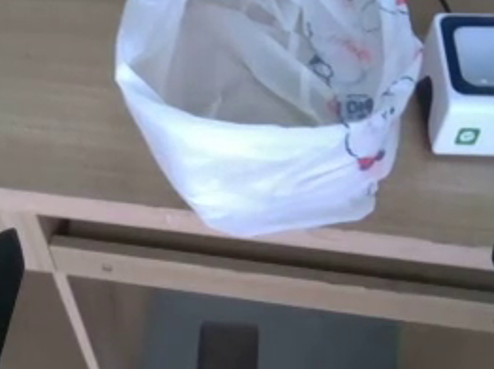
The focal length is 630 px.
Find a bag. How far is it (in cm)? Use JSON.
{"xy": [266, 51], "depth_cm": 58.5}
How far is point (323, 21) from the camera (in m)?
0.601
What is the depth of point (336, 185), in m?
0.446
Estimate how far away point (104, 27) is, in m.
0.625
